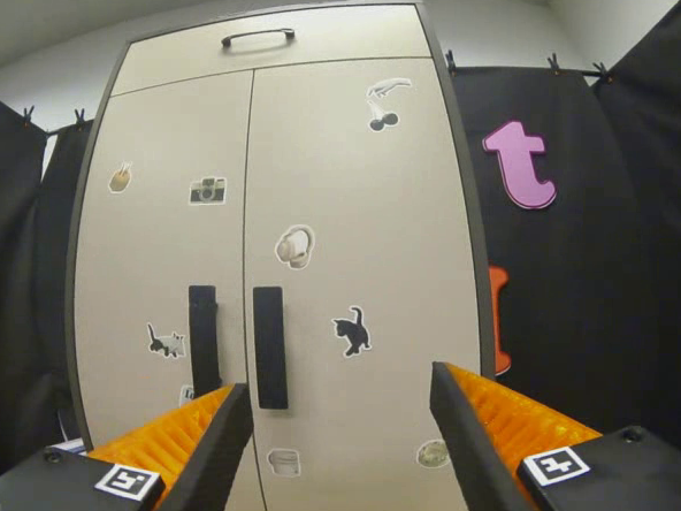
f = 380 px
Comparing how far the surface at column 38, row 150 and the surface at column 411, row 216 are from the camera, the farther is the surface at column 38, row 150.
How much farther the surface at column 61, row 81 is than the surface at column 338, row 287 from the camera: 118.4 cm.
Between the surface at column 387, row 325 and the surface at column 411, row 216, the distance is 14.0 cm.
